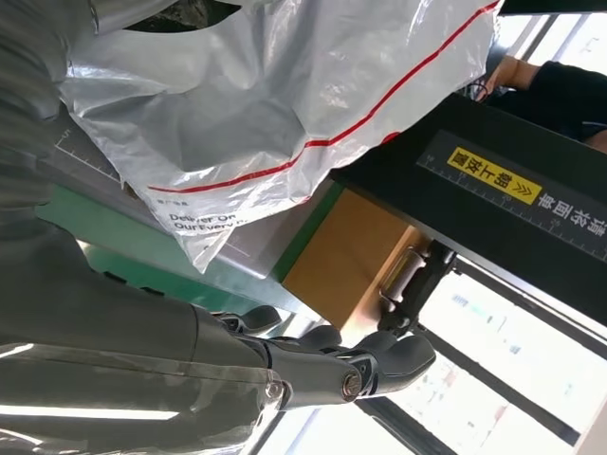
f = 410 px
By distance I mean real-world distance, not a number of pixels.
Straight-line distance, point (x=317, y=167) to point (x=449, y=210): 20.9 centimeters.
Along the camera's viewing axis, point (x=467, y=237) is 40.2 centimeters out.
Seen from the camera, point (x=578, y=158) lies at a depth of 37.8 centimeters.
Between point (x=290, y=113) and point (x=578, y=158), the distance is 30.2 centimeters.
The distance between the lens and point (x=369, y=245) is 58.9 centimeters.
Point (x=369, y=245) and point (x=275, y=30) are 39.3 centimeters apart.
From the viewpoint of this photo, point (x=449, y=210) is 41.6 centimeters away.
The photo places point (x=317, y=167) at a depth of 26.3 centimeters.
